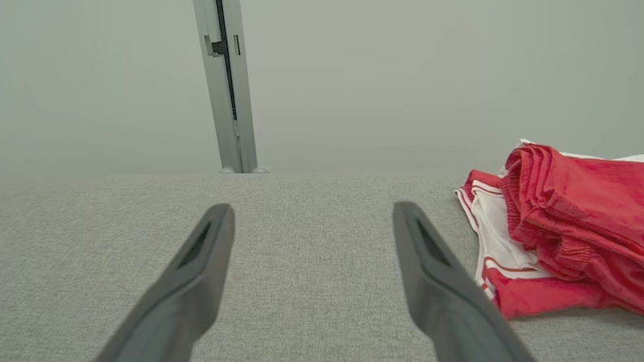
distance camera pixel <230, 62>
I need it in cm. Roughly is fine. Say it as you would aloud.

seventy-three centimetres

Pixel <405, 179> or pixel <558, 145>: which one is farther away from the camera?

pixel <558, 145>

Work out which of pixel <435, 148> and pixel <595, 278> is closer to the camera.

pixel <595, 278>

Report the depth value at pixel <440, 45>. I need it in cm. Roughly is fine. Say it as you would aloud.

seventy centimetres

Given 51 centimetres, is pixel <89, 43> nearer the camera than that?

no

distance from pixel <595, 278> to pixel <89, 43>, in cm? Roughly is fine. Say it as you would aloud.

eighty-three centimetres

